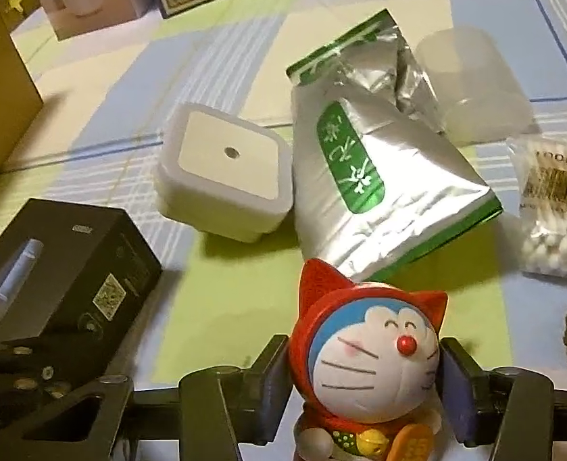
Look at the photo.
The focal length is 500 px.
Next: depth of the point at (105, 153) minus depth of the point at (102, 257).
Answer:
Roughly 0.138 m.
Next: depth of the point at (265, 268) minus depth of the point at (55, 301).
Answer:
Roughly 0.044 m.
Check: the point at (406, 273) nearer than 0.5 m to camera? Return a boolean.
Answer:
True
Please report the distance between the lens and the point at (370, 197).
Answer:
Maybe 0.204 m.
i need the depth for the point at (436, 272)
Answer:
Somewhere near 0.207 m.
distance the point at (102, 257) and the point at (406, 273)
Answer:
Around 0.133 m, point to point.
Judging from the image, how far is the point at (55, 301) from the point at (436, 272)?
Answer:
That's roughly 0.161 m.
